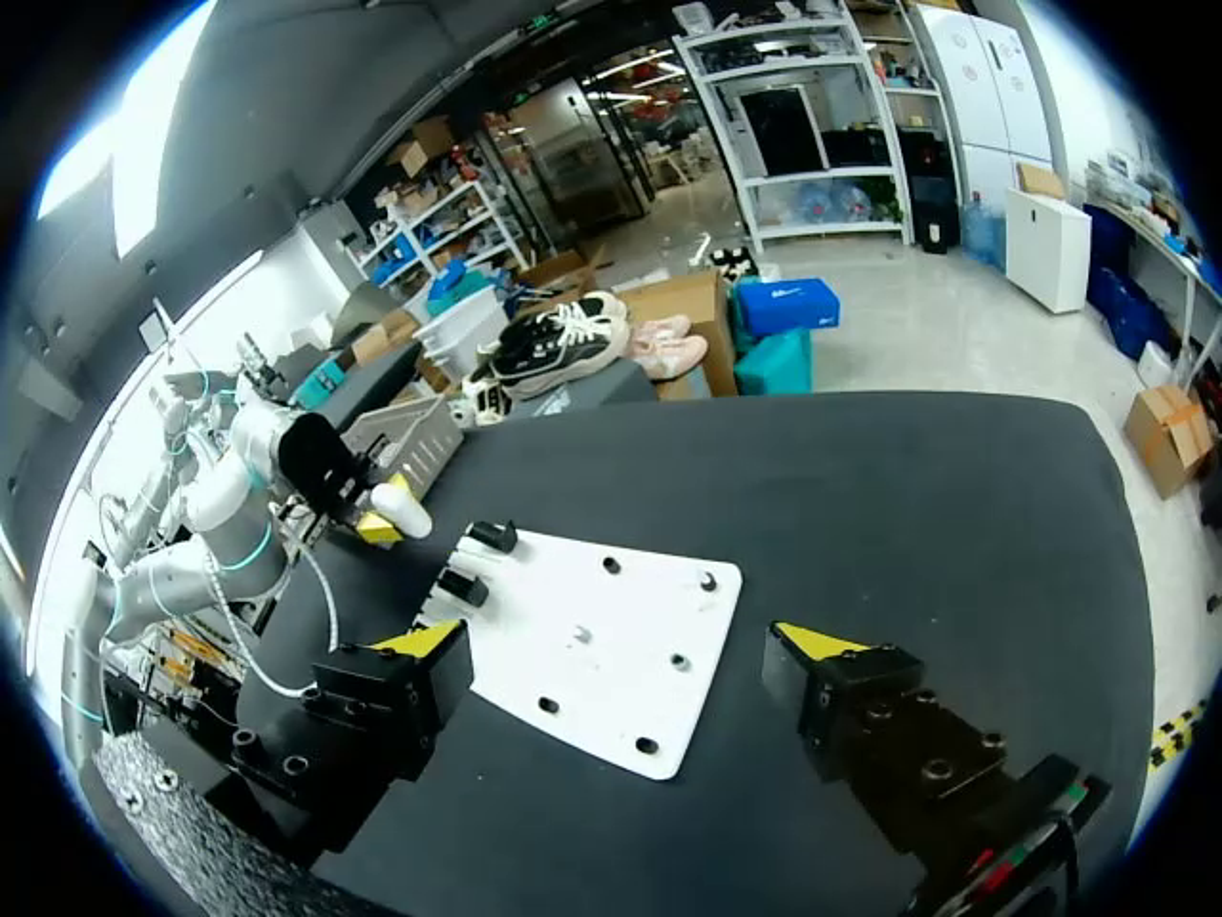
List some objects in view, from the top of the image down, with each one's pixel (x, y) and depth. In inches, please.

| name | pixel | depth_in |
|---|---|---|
| cardboard box | [699, 297] | 44.5 |
| blue box | [808, 304] | 43.6 |
| pink shoe | [676, 327] | 38.4 |
| cardboard box | [398, 327] | 79.7 |
| black sneaker | [524, 329] | 32.7 |
| white plastic bin | [451, 341] | 64.6 |
| black sneaker | [573, 344] | 30.5 |
| pink shoe | [661, 360] | 34.8 |
| blue box | [781, 363] | 44.3 |
| gray plastic crate | [422, 436] | 20.8 |
| white plate with holes | [613, 654] | 10.5 |

